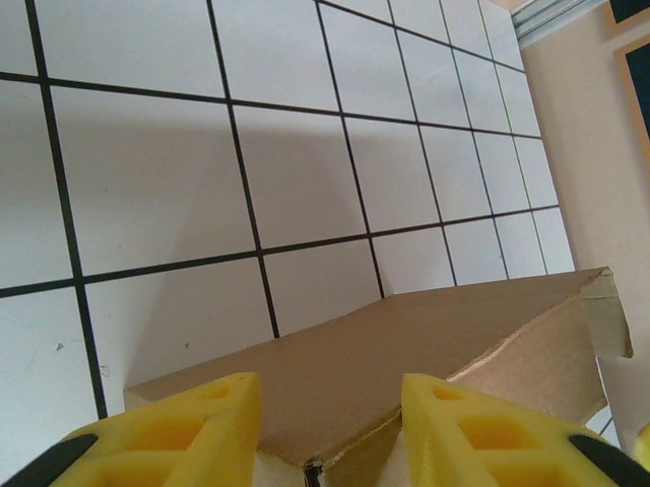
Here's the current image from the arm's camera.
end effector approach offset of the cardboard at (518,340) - 3.8 cm
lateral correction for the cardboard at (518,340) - Right
